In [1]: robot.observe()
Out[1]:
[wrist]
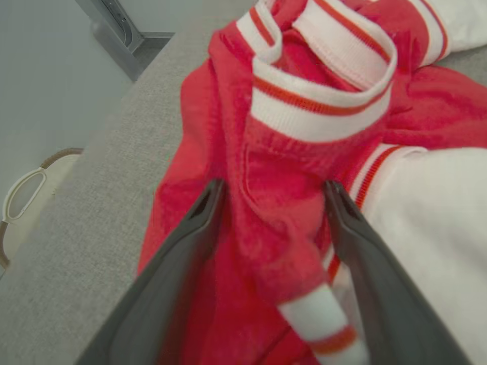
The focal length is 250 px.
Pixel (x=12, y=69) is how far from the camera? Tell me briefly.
I'd estimate 46.7 cm.
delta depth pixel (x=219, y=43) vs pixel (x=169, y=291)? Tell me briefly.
5.1 cm, approximately.
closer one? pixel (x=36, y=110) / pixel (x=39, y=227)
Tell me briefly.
Pixel (x=39, y=227), it seems.
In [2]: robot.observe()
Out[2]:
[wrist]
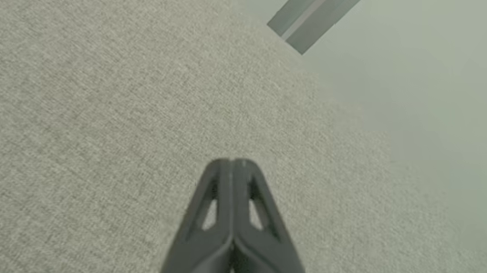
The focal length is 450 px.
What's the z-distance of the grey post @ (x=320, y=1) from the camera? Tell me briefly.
The camera is 69.0 cm from the grey post @ (x=320, y=1).
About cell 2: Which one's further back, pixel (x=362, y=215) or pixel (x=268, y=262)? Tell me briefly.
Pixel (x=362, y=215), I'd say.
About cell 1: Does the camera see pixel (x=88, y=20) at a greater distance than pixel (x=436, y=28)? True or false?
True
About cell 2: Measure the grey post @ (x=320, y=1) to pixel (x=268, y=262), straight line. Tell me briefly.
66.7 cm or so.
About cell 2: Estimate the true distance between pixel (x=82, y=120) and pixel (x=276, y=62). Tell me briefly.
Estimated: 20.4 cm.
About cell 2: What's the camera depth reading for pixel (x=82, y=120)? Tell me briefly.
19.8 cm or so.
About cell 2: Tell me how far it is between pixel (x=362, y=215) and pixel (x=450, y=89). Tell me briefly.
approx 51.2 cm
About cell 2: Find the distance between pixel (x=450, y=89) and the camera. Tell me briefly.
It's roughly 72.9 cm from the lens.
